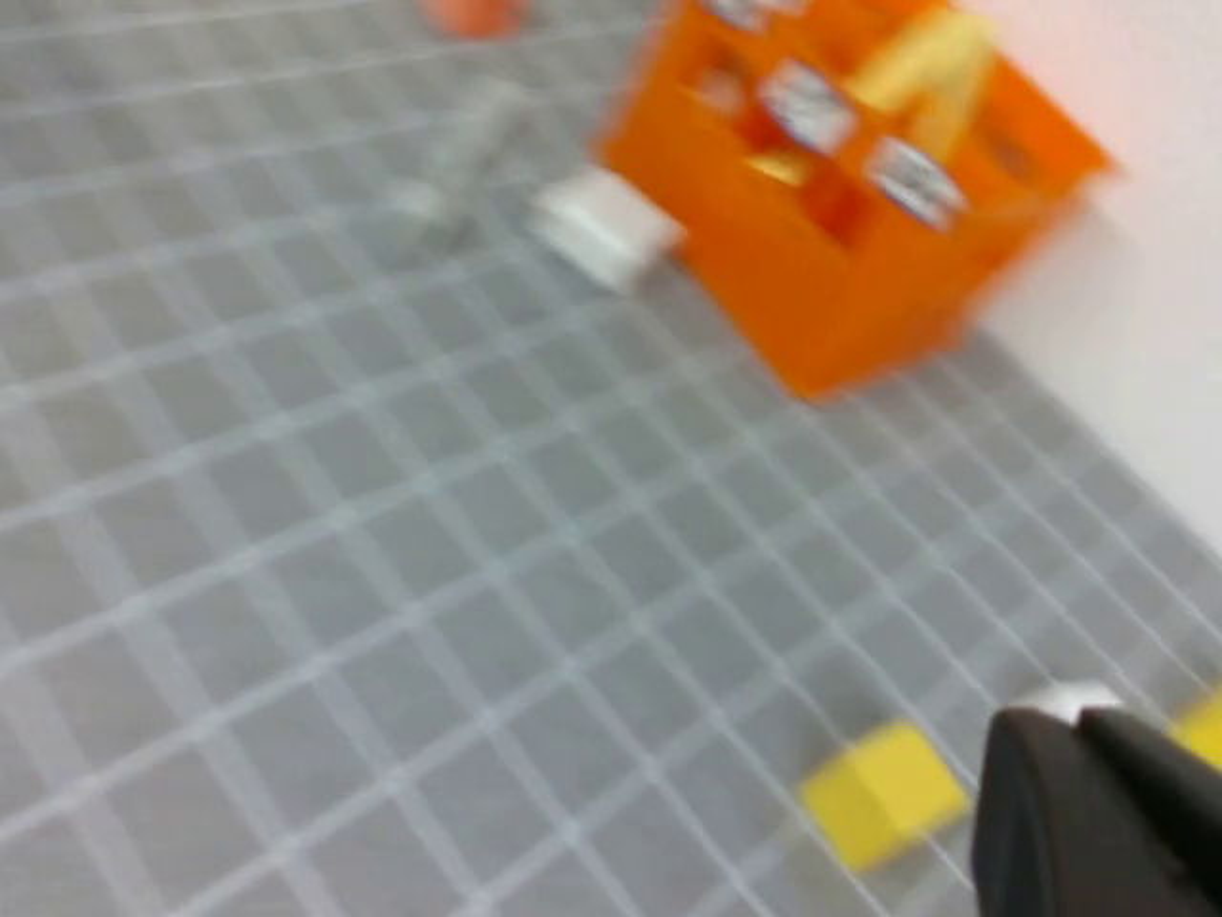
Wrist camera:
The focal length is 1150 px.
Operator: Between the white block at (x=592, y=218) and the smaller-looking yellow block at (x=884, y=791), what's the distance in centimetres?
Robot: 29.5 cm.
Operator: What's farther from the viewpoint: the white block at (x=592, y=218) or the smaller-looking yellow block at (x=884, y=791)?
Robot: The white block.
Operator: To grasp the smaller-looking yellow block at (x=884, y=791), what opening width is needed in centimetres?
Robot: 5.1 cm.
